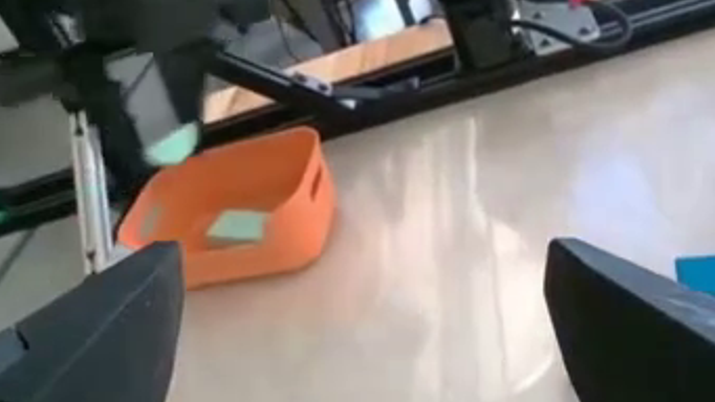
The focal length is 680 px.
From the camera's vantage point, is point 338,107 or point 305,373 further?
point 338,107

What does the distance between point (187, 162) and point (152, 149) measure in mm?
143

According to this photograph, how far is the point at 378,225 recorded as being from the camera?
48.4 cm

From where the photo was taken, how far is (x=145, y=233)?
51.6 centimetres

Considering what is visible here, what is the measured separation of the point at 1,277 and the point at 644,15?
255.6 cm

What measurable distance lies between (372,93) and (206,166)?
156 millimetres

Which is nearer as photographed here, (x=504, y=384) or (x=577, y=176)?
(x=504, y=384)

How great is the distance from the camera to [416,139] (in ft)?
1.81

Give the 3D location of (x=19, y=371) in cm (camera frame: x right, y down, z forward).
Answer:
(-3.2, 1.6, 6.4)

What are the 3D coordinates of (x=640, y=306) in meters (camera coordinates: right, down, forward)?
(0.035, 0.013, 0.087)

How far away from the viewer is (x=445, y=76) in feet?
1.87

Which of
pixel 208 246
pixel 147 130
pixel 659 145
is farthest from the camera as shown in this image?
pixel 208 246

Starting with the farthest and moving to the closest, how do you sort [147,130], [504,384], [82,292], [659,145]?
[659,145], [147,130], [504,384], [82,292]

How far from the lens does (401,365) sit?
15.02 inches

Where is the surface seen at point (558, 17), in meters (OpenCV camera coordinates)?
(0.159, -0.146, 0.540)

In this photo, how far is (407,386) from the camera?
0.37 m

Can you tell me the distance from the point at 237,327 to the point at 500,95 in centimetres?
27.5

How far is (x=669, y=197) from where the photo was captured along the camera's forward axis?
0.40 m

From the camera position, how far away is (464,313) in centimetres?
39.3

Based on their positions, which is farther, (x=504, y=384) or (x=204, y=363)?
(x=204, y=363)

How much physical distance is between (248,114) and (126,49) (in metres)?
0.31

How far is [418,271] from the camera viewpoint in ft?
1.42

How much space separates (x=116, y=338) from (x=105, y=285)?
12mm
